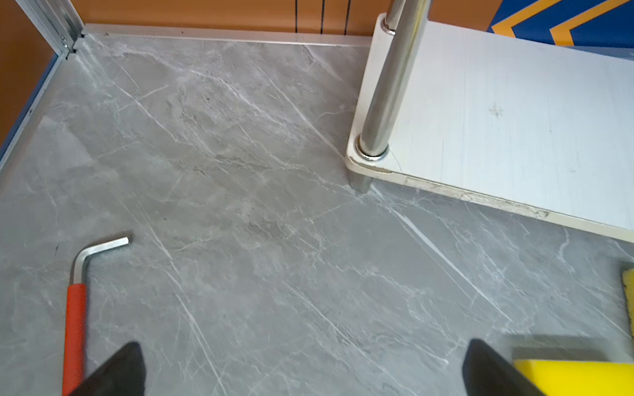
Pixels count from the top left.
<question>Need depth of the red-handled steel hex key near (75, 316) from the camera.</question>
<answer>27.1cm</answer>
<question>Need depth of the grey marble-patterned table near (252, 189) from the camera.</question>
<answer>34.0cm</answer>
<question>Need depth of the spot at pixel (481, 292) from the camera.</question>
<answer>30.7cm</answer>
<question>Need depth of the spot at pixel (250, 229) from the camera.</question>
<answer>32.1cm</answer>
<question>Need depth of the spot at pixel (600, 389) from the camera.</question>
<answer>26.3cm</answer>
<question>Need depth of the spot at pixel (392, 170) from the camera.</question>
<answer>28.0cm</answer>
